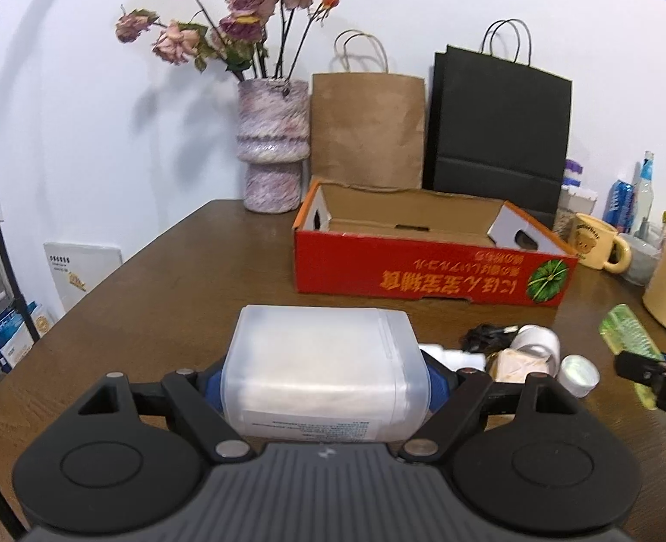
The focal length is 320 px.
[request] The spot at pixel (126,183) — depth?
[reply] 68.5 cm
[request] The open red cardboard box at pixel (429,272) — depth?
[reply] 31.3 cm
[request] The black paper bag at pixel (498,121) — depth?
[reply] 44.8 cm
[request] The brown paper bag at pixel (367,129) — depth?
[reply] 52.7 cm
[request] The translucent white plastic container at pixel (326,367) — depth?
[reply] 10.6 cm
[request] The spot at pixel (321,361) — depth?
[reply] 10.8 cm
